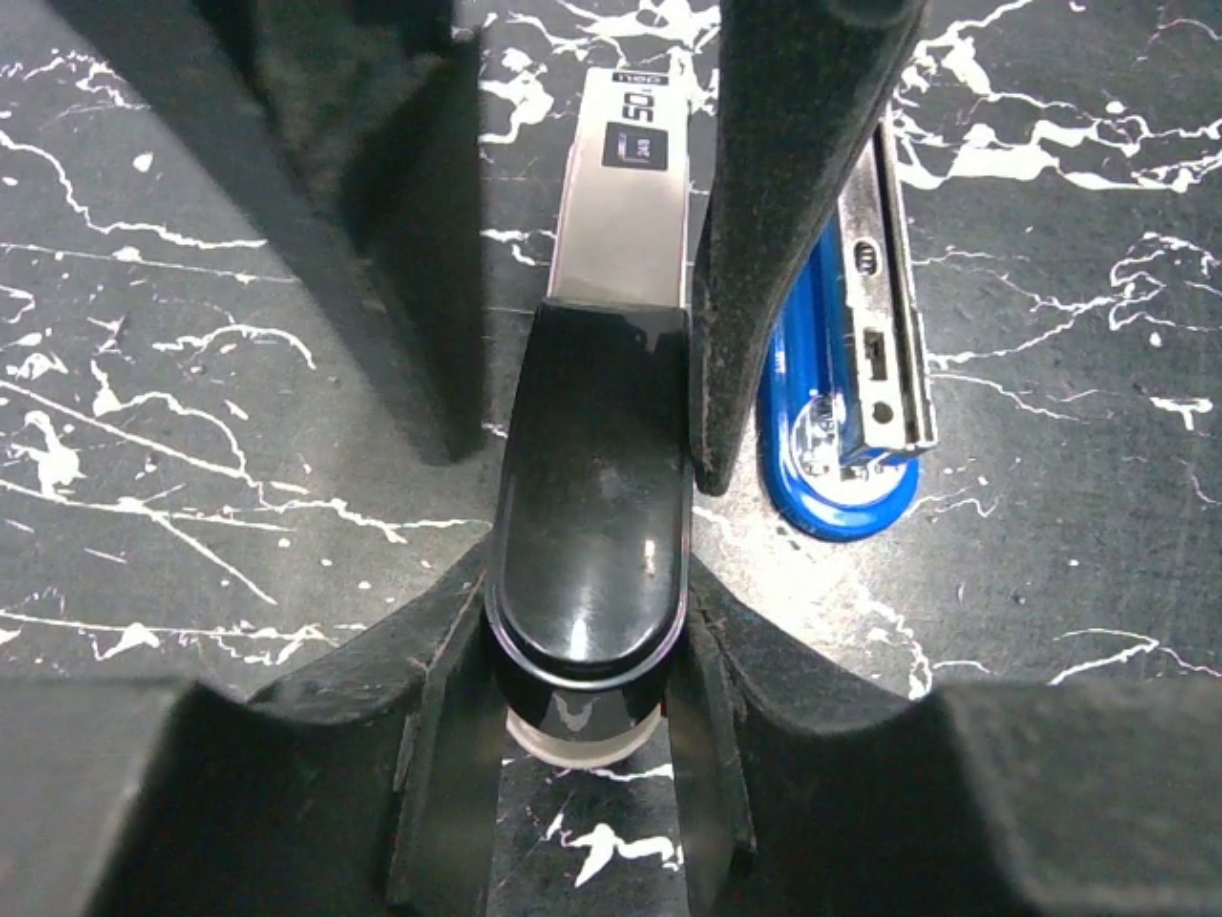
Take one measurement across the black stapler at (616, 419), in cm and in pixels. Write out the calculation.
Actual size ~ 2.5 cm
Opposite edges: (514, 412), (686, 424)
Size in pixels = sqrt((686 - 514)**2 + (424 - 412)**2) = 172 px
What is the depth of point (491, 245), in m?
0.20
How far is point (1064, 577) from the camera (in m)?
0.18
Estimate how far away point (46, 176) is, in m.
0.19
